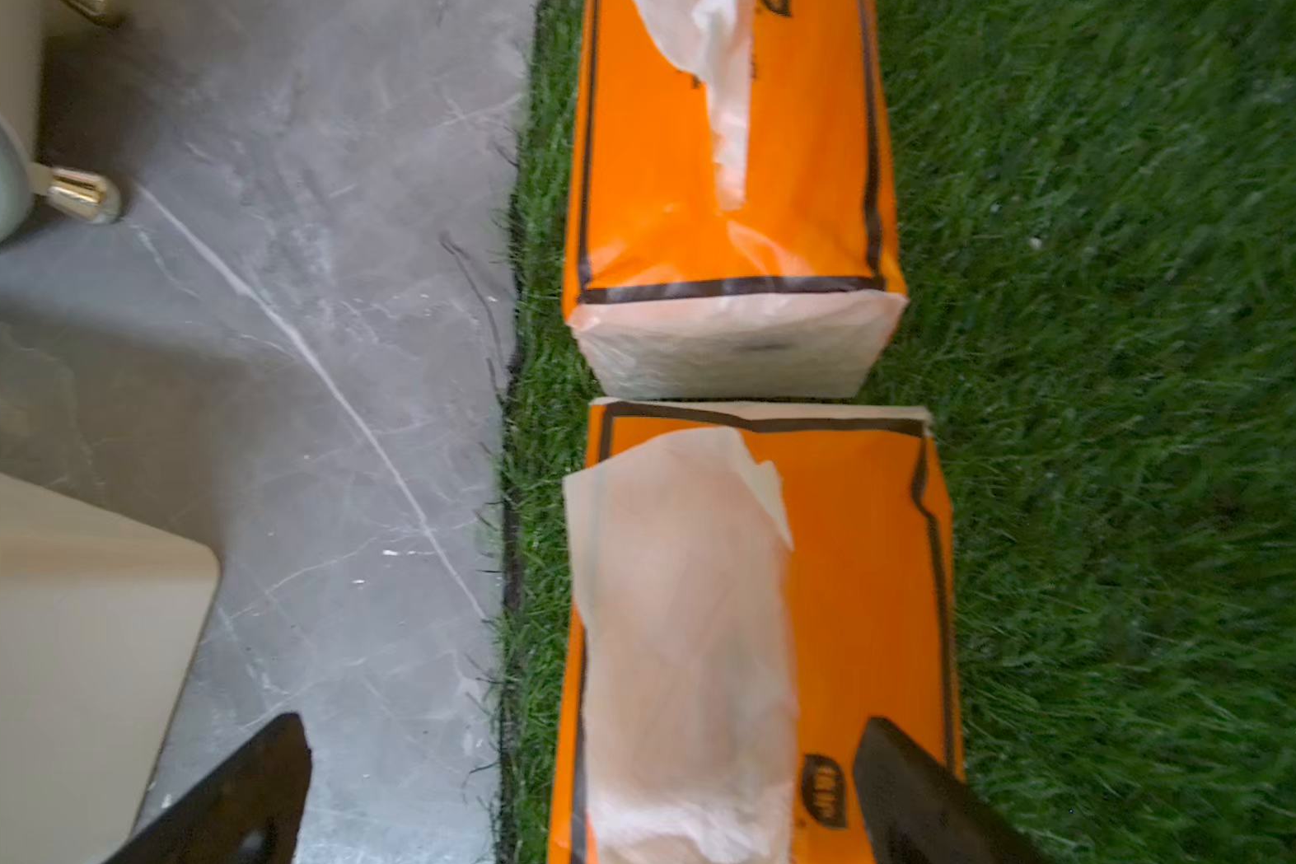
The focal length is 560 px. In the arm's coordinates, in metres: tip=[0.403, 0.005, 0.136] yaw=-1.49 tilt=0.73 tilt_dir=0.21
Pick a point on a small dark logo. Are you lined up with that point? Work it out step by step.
Small dark logo: at (821, 772)
Spot straight below the gripper: (590, 703)
Gap right in the picture ~ 0.049 m
Gap up in the picture ~ -0.012 m
Picture right, in the arm's axes = (cos(yaw), sin(yaw)) = (cos(-1.49), sin(-1.49)) = (0.081, -0.997)
Picture up, in the arm's axes = (-sin(yaw), cos(yaw)) = (0.997, 0.081)
Move = gap right * picture right + gap up * picture up = 0.049 * (0.081, -0.997) + (-0.012) * (0.997, 0.081) = (-0.008, -0.050) m
Goal = tip + move = (0.403, 0.005) + (-0.008, -0.050) = (0.395, -0.045) m
Distance to move = sqrt((-0.008)**2 + (-0.050)**2) = 0.051 m
Lined up (within 0.02 m)? 0.051 >= 0.02, so no
